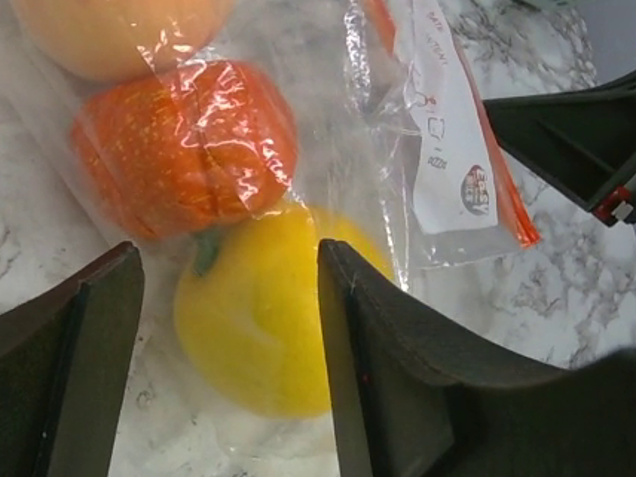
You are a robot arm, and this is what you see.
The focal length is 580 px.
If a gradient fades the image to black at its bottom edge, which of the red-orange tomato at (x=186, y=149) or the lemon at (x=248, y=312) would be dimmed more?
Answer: the lemon
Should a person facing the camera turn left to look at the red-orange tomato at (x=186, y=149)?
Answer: no
